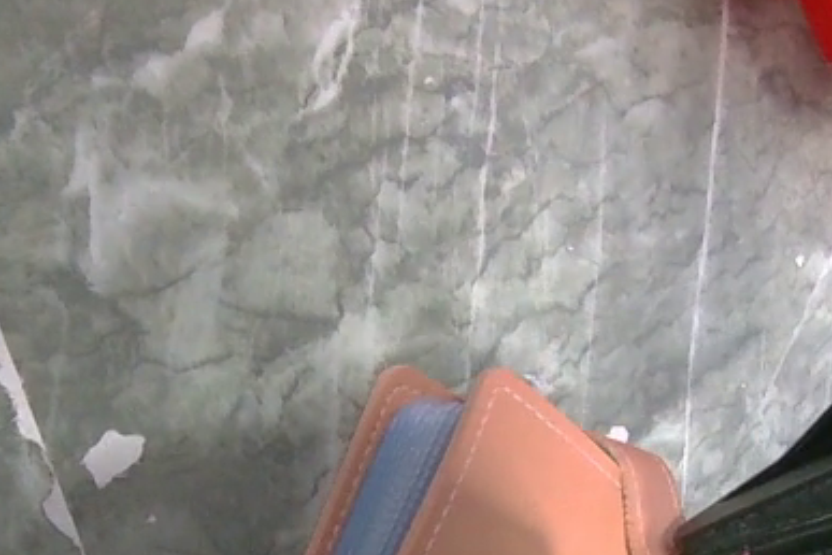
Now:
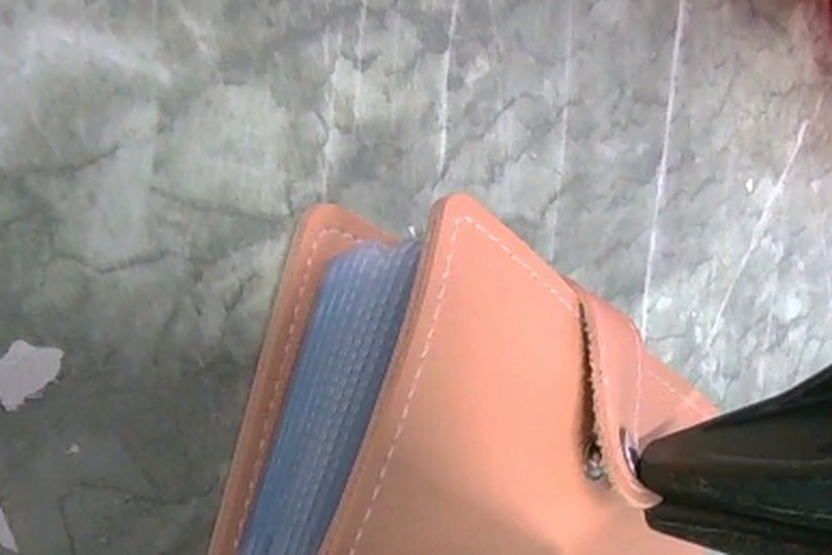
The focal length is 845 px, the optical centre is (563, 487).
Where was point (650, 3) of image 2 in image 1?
[685, 103]
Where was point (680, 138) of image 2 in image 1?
[721, 222]
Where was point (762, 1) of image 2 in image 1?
[805, 89]
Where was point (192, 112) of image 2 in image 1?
[255, 237]
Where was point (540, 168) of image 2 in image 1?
[577, 260]
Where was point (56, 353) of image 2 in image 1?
[140, 440]
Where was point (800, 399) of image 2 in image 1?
moved
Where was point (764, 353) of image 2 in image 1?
hidden
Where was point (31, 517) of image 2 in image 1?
out of view
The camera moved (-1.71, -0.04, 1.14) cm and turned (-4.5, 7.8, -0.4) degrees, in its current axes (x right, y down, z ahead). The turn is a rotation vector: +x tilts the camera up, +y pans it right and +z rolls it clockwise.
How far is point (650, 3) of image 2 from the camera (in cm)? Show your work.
Same point in image 1: (685, 103)
Lens distortion: small
Without the rotation = (685, 103) rotated by (4.5, -7.8, 0.4) degrees = (575, 25)
Disparity in x = 575 - 650 = -75 px
Pixels from centre = 575 - 563 = 12 px
Depth = (focal length × move right - pixels from centre × move ahead) / disparity = (845 × (-1.71) - 12 × 1.14) / (-75) = (-1444.95 - 13.68) / (-75) = -1458.63 / (-75) = 19.4 cm
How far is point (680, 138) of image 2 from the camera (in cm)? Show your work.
Same point in image 1: (721, 222)
Lens distortion: small
Without the rotation = (721, 222) rotated by (4.5, -7.8, 0.4) degrees = (609, 153)
Disparity in x = 609 - 680 = -71 px
Pixels from centre = 609 - 563 = 46 px
Depth = (focal length × move right - pixels from centre × move ahead) / disparity = (845 × (-1.71) - 46 × 1.14) / (-71) = (-1444.95 - 52.44) / (-71) = -1497.39 / (-71) = 21.1 cm
